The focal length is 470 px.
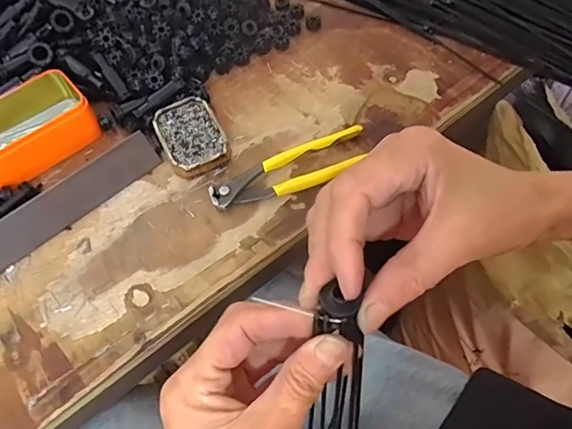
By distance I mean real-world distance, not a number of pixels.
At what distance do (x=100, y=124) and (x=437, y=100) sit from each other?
35.7 centimetres

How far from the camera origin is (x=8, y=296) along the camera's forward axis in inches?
16.39

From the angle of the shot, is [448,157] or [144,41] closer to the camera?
[448,157]

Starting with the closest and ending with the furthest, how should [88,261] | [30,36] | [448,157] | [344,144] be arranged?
[448,157] < [88,261] < [344,144] < [30,36]

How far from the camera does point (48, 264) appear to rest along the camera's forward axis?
0.43 m

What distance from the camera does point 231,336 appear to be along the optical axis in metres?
0.22

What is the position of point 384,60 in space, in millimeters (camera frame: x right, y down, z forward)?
(112, -175, 534)

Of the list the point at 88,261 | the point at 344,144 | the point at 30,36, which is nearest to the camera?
the point at 88,261

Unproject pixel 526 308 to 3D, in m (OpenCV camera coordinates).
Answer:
(0.290, 0.113, 0.566)

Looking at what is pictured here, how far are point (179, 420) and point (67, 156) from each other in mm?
364

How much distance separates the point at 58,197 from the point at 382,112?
334 millimetres

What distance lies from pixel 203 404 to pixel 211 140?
1.037 feet

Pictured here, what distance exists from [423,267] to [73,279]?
33.4 centimetres

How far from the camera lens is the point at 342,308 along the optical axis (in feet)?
0.67

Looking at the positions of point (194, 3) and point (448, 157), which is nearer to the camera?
point (448, 157)

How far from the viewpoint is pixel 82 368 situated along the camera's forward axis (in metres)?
0.38

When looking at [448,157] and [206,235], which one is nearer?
[448,157]

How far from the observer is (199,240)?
0.44 m

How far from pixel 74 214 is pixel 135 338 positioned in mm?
142

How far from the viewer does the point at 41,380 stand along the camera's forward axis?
37.7 cm

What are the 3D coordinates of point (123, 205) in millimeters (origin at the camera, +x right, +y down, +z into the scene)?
(-158, -9, 459)

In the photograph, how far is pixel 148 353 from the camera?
0.39 metres

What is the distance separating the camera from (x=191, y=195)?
46.3 cm
